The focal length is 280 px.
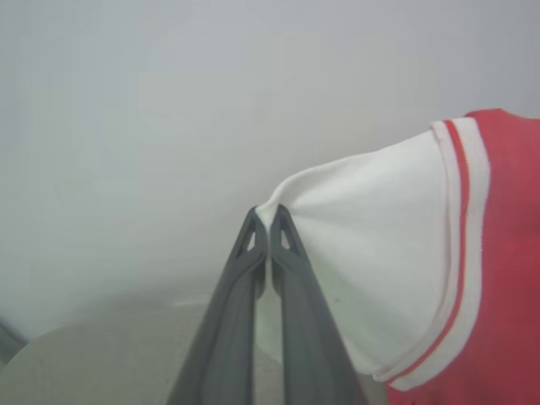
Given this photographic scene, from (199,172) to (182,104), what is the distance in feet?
0.374

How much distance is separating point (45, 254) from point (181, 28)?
1.673ft

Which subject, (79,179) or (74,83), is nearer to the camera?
(74,83)

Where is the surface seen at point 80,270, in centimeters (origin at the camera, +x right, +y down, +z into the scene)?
(-40.2, 14.4, 59.2)

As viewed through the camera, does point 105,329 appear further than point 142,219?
No

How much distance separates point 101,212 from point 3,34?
0.995 feet

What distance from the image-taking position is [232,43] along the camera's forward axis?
37.8cm

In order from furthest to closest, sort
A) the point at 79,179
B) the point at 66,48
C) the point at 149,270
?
the point at 149,270 → the point at 79,179 → the point at 66,48

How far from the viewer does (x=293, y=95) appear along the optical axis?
414 mm

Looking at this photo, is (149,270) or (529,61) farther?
(149,270)

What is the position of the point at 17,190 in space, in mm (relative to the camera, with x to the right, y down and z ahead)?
(-456, -21, 494)

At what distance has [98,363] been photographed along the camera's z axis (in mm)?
363

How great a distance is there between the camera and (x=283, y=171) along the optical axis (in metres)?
0.477

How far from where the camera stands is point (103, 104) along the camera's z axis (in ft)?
1.373

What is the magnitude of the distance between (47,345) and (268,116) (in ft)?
1.522

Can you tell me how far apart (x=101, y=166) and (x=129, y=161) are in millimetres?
50

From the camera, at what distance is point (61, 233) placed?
0.541 m

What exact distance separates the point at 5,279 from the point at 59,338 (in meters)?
0.279

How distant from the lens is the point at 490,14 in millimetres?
358

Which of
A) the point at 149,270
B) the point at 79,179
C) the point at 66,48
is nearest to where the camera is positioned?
the point at 66,48

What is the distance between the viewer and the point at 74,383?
341 millimetres

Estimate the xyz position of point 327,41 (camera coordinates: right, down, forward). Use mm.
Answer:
(81, -229, 378)

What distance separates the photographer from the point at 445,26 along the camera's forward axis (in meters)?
0.366
